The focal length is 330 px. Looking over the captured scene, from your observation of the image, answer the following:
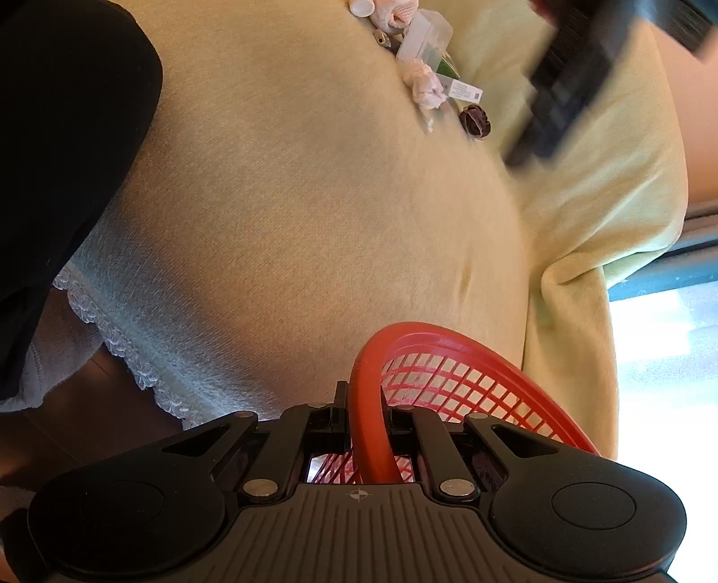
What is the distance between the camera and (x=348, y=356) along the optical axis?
0.213 meters

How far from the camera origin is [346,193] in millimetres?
226

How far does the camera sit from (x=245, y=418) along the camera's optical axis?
3.17 inches

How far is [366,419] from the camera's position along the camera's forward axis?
8.7 centimetres

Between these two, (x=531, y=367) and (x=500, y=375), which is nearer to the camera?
(x=500, y=375)

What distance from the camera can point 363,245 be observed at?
23.2 centimetres

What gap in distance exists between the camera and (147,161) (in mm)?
132

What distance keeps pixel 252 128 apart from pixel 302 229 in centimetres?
7.1

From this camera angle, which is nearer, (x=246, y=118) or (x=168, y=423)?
(x=246, y=118)

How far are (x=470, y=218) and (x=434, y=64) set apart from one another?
21.8cm

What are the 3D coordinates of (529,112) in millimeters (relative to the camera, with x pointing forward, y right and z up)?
(457, 309, 351)

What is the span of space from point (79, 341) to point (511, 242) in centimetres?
69.2

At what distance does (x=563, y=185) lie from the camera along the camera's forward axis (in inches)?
20.75

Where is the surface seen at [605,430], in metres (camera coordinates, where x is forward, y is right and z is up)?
(0.356, 0.357, -0.171)

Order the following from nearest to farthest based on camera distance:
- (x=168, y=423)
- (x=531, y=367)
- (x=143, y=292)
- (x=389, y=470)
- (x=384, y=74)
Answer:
(x=389, y=470) → (x=143, y=292) → (x=384, y=74) → (x=168, y=423) → (x=531, y=367)

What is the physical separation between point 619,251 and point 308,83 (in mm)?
672

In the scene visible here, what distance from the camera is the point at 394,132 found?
0.290 metres

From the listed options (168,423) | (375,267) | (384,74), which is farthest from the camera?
(168,423)

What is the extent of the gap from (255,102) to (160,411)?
419 mm

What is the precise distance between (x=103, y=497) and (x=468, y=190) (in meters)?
0.467

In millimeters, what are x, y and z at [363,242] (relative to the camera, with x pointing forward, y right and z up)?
(233, 6, 48)

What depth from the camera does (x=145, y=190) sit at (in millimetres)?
135

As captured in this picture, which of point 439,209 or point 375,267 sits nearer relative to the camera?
point 375,267
